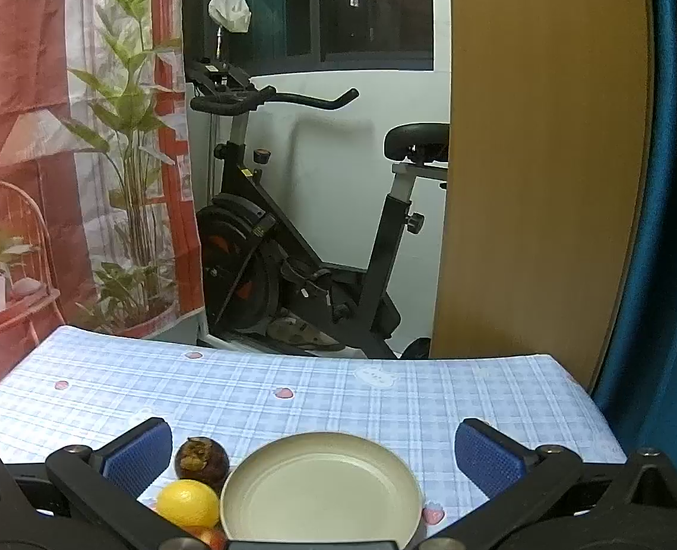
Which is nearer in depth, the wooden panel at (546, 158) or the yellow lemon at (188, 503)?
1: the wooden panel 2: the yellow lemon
2
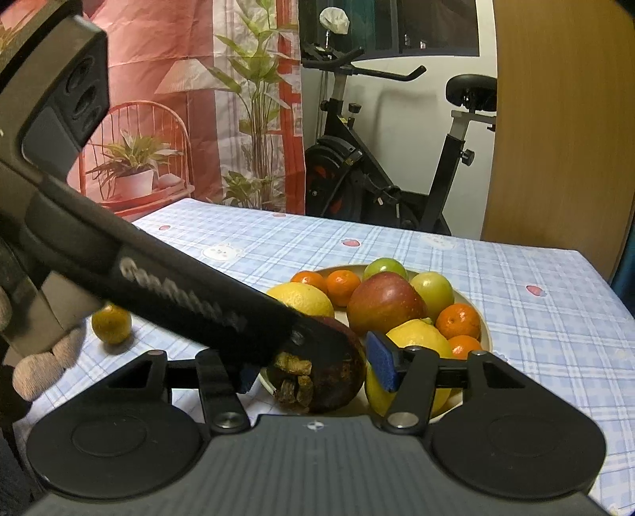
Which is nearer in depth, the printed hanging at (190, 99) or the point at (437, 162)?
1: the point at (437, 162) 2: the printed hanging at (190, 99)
2
